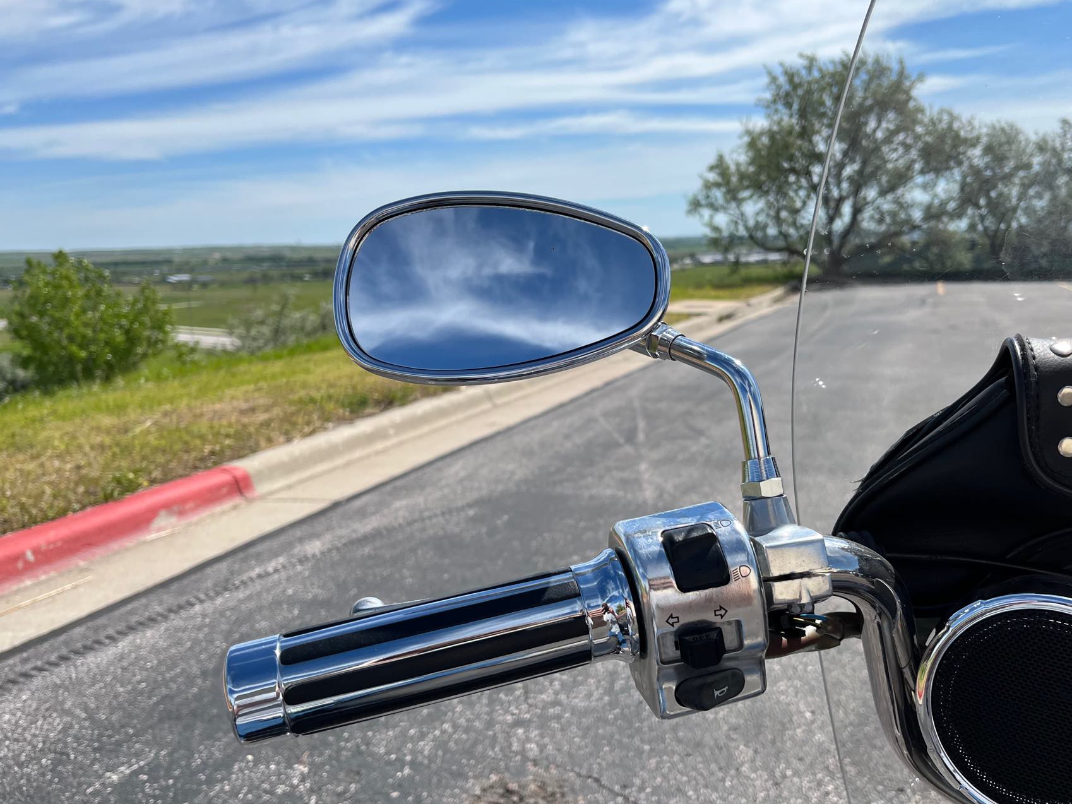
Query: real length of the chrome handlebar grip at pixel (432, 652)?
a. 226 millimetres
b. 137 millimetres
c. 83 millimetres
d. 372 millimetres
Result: b.
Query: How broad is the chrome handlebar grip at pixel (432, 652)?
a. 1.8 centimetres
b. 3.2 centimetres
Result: b.
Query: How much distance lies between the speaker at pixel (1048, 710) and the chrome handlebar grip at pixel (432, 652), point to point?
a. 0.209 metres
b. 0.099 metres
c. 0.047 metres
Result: a.
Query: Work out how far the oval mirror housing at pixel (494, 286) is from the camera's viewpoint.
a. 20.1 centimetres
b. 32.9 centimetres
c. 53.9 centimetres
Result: c.
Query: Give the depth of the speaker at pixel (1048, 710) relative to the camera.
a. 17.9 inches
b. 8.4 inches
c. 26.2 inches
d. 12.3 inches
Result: a.
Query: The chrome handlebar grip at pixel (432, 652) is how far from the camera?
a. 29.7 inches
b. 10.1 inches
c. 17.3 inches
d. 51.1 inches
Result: c.
